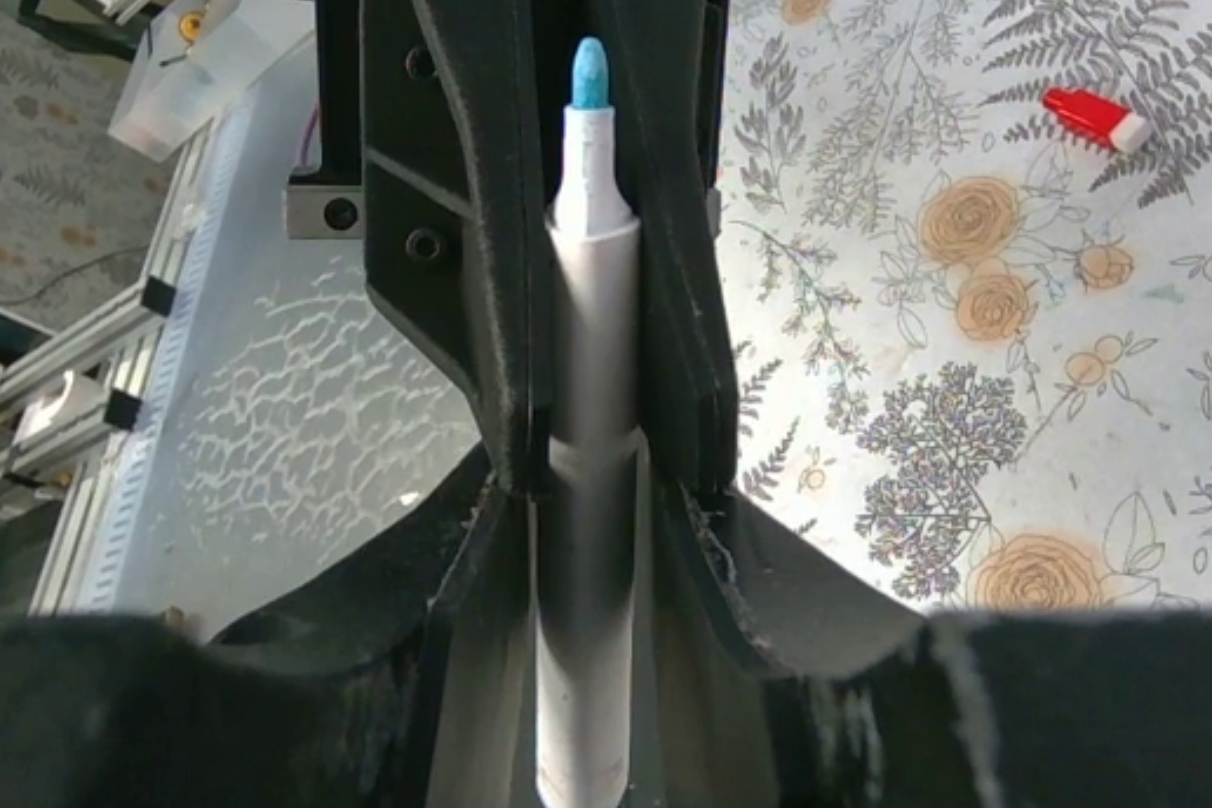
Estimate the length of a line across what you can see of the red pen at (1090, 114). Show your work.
True span ~ 4.1 cm
Edge pixels: (1043, 95), (1147, 139)
Span in pixels = sqrt((1147 - 1043)**2 + (139 - 95)**2) = 113 px
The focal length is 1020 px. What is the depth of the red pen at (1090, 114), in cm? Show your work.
Depth = focal length * true span / span in pixels = 1020 * 4.1 / 113 = 37.0 cm
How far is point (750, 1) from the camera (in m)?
0.541
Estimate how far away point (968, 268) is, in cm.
38.3
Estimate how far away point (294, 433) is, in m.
0.622
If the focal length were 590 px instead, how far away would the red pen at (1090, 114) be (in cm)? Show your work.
Depth = focal length * true span / span in pixels = 590 * 4.1 / 113 = 21.4 cm
